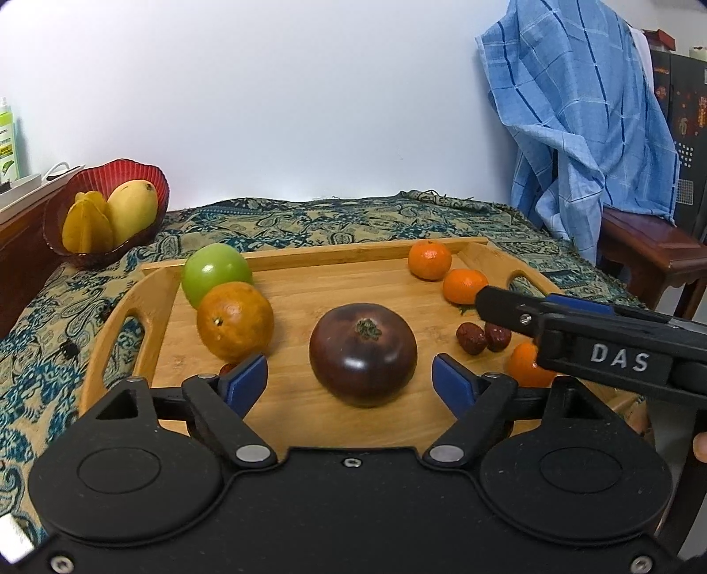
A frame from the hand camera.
### If this photo were printed on thin paper and viewed from the printed side, on which side would the red bowl @ (111,177) be: right or left?
left

### If the camera photo were rotated 180 degrees, which side of the green apple would the dark purple tomato @ (363,353) appear on: right or left?
left

### If the dark purple tomato @ (363,353) rolls and bumps the green apple, does the green apple get pushed right or left as the camera sees it?
left

